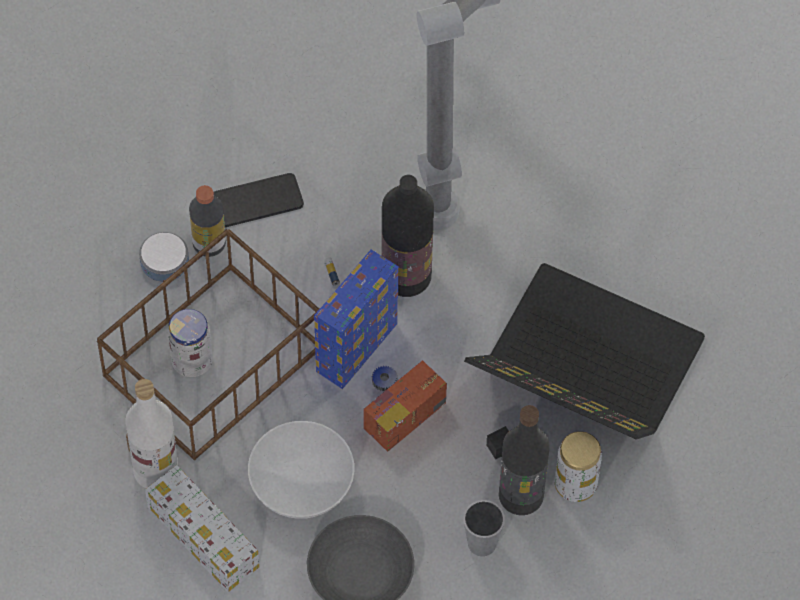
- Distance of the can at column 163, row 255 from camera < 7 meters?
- yes
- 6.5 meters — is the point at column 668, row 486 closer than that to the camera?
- yes
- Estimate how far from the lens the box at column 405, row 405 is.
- 5.02 meters
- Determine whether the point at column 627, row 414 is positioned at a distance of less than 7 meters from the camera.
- yes
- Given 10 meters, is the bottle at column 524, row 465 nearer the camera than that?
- yes
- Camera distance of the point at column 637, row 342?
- 5.16 meters
